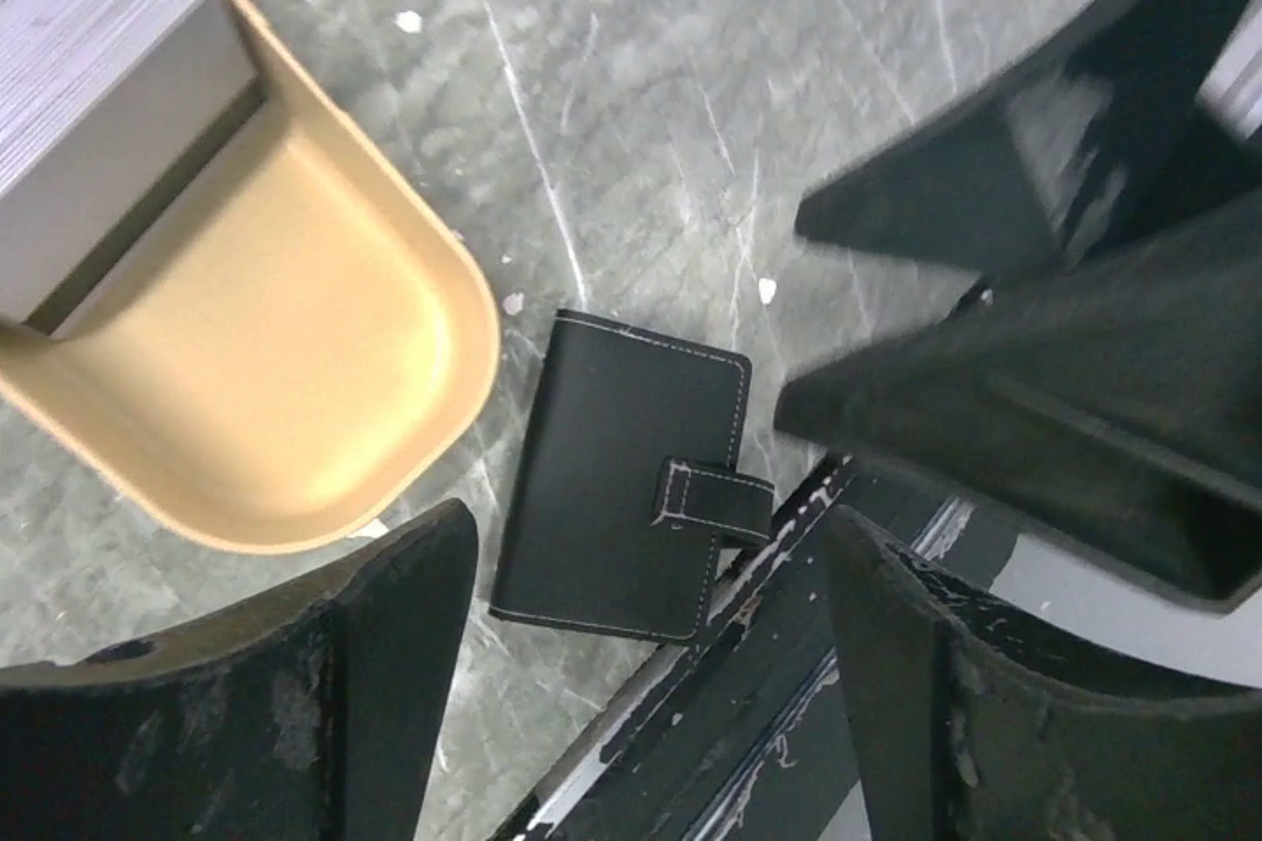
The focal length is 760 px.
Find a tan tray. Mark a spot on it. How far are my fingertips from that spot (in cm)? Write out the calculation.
Where the fingertips would meet: at (647, 514), depth ~ 14.9 cm
Tan tray: at (269, 377), depth ~ 22.5 cm
Forward = object depth - fingertip depth = 22.5 - 14.9 = 7.6 cm
Right of the fingertips ~ -11.6 cm
Down from the fingertips ~ -3.2 cm
Distance = sqrt(forward**2 + right**2 + down**2) = sqrt(7.6**2 + (-11.6)**2 + (-3.2)**2) = 14.2 cm
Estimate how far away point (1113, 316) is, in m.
0.10
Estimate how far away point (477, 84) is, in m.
0.25
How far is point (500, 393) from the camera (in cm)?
26.0
